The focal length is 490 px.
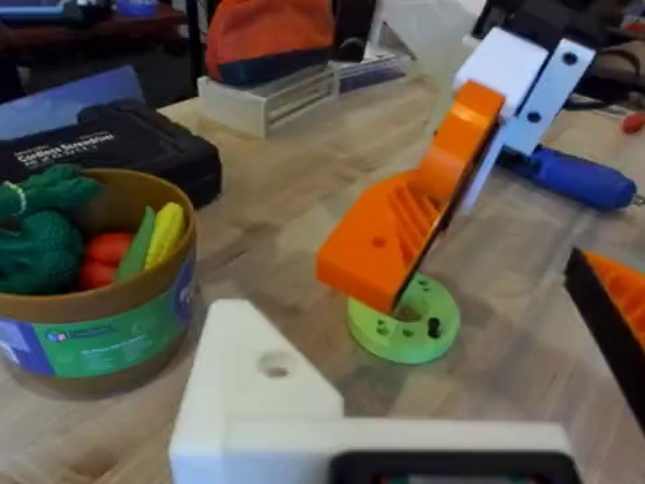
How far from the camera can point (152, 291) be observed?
286 millimetres

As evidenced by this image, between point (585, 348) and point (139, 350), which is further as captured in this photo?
point (585, 348)

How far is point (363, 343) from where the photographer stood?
0.366 m

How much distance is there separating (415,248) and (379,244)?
0.016 metres

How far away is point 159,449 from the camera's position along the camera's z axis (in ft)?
0.976

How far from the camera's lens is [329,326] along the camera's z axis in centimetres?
38.6

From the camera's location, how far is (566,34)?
251 mm

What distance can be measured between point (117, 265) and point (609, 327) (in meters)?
0.297

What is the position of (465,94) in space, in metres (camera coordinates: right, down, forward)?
(0.066, -0.067, 0.222)

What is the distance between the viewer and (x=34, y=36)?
1.274 m

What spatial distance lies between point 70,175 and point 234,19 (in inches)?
13.89

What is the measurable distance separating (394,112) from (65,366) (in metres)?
0.585

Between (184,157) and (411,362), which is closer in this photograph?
(411,362)

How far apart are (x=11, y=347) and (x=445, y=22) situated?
32.2 cm

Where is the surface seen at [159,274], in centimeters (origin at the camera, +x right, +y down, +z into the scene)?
(-9.4, 1.9, 28.5)

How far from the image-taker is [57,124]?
1.437 meters

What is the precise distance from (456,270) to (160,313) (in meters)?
0.268

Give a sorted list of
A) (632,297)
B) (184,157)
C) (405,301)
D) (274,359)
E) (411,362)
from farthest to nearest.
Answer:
(184,157) → (405,301) → (411,362) → (632,297) → (274,359)

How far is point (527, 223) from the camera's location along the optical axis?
52.1 centimetres

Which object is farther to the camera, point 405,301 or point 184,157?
point 184,157

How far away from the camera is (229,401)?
3.85 inches

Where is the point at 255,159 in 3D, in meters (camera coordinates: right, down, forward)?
(-0.080, -0.100, 0.596)

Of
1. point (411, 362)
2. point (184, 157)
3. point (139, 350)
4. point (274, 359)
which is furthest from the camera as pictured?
point (184, 157)
